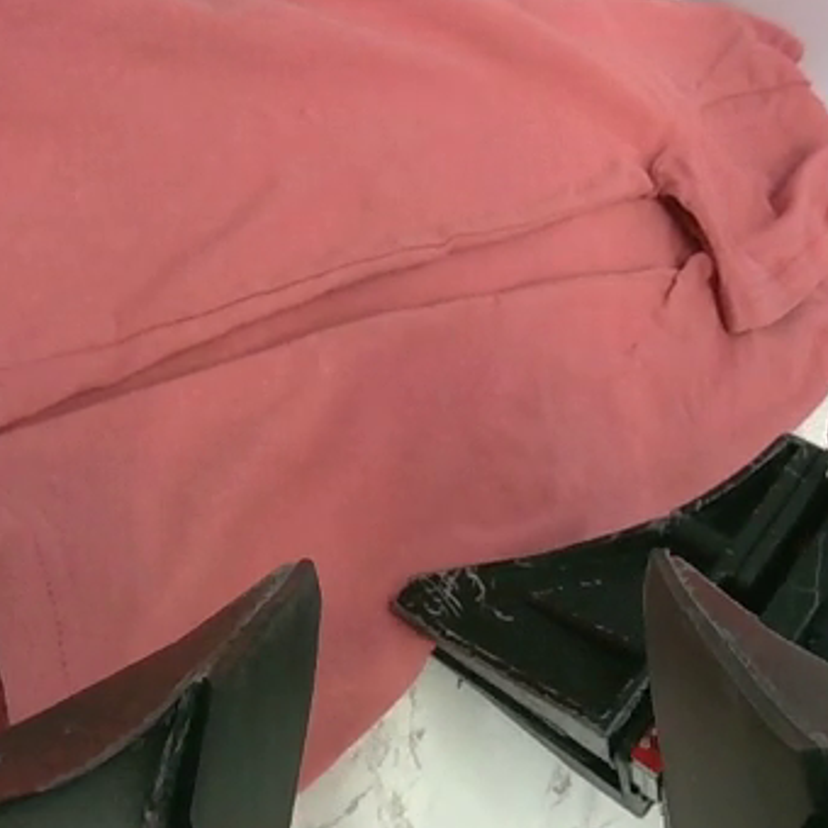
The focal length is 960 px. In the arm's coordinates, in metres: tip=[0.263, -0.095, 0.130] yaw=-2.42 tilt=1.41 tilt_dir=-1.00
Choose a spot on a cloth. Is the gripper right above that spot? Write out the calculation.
Cloth: pixel (130, 288)
Spot straight below the gripper: (144, 719)
Error right in the picture ~ -0.024 m
Error up in the picture ~ 0.115 m
Picture right, in the arm's axes = (cos(yaw), sin(yaw)) = (cos(-2.42), sin(-2.42)) = (-0.751, -0.661)
Picture up, in the arm's axes = (-sin(yaw), cos(yaw)) = (0.661, -0.751)
Move = error right * picture right + error up * picture up = -0.024 * (-0.751, -0.661) + 0.115 * (0.661, -0.751) = (0.094, -0.071) m
Target = tip + move = (0.263, -0.095) + (0.094, -0.071) = (0.357, -0.166) m
Length of the move = sqrt(0.094**2 + (-0.071)**2) = 0.118 m
Lined up (within 0.02 m)? 0.118 >= 0.02, so no
